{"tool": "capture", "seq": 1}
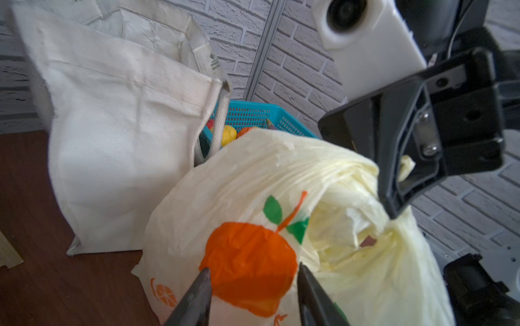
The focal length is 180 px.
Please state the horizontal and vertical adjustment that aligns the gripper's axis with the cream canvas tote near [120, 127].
12.3 centimeters to the left and 4.5 centimeters up to line up with the cream canvas tote near [120, 127].
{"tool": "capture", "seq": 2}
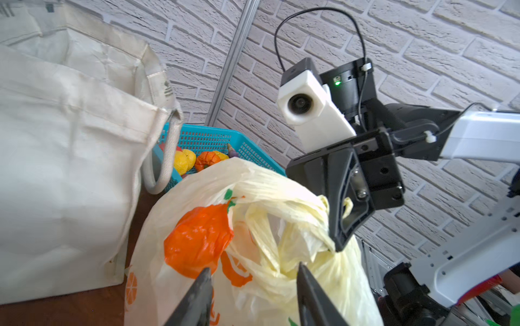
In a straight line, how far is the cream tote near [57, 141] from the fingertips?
19.2 centimeters away.
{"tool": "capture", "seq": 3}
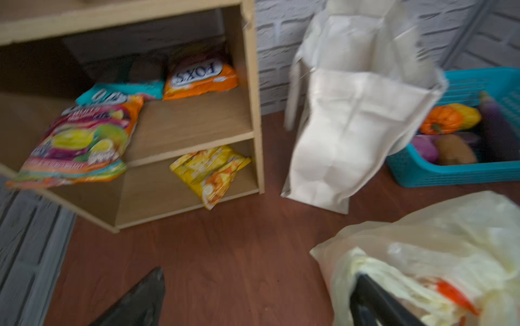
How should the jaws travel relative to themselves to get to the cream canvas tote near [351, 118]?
Should be 12.6 centimeters to the right, 3.8 centimeters up and 17.3 centimeters forward.
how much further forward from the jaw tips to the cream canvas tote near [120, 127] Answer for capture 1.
10.9 centimeters ahead.
